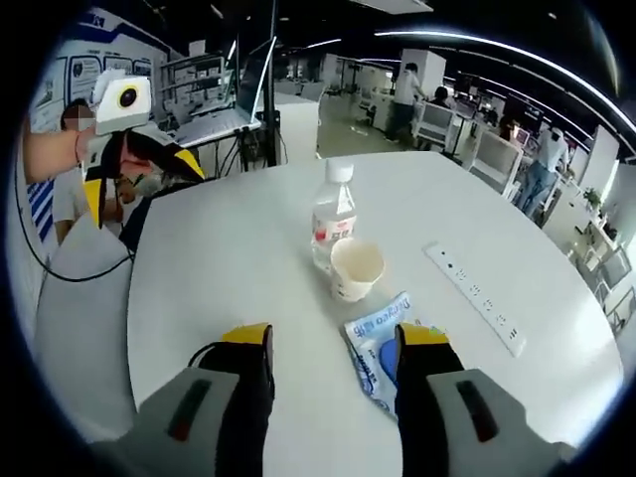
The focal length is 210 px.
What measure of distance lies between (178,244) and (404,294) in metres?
0.418

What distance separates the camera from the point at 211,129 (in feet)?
1.494

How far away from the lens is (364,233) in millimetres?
407

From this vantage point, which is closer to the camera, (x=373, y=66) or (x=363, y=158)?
(x=363, y=158)

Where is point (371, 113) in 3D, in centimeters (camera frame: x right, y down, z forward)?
(89.2, -249.1, 388.6)

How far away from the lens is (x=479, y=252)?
1.261ft

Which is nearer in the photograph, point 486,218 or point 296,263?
point 296,263

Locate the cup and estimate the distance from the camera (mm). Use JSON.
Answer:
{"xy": [355, 270], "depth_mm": 253}

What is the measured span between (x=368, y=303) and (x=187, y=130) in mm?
694

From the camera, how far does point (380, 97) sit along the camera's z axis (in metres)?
3.460

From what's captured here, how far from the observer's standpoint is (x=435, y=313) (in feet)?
0.915

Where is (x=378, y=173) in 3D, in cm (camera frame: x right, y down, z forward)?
(15.0, -17.7, 61.2)

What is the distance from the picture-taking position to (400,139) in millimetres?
3226

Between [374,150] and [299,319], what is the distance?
2.941 metres

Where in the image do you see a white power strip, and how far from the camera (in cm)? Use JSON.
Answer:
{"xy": [475, 295], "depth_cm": 30.0}

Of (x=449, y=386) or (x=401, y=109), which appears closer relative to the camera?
(x=449, y=386)

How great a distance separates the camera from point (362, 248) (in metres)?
0.274

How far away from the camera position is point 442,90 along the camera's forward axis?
6.662 ft

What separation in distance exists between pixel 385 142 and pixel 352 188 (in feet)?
10.163
